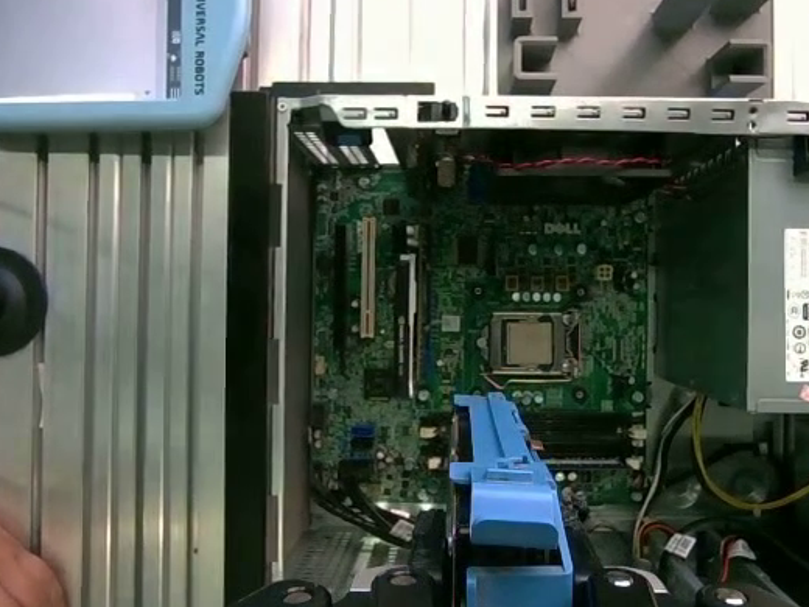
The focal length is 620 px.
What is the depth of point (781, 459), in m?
0.457
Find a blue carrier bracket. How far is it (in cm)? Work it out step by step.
Position in the image: (518, 606)
Edges: (471, 532), (562, 523)
Span in the image = √((562 - 471)² + (532 - 523)²) = 91 px
True span ≈ 1.9 cm
Distance = focal length × true span / span in the image = 620 × 1.9 / 91 = 12.9 cm
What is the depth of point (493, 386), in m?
0.446
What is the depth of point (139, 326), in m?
0.466
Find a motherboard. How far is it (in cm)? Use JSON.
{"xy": [450, 291], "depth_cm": 45.0}
